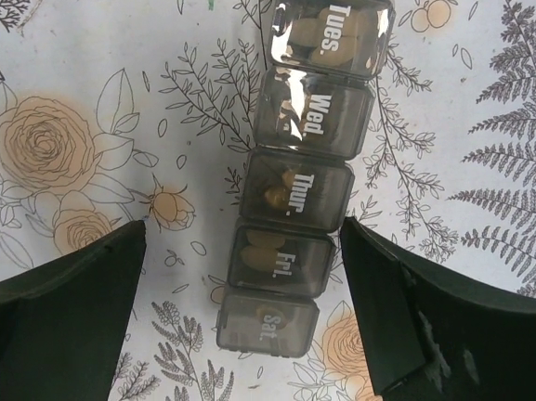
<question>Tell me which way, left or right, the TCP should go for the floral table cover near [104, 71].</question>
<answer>left</answer>
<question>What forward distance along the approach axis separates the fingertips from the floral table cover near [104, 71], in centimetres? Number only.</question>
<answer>4.0</answer>
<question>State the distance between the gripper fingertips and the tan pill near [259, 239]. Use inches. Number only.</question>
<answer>0.6</answer>
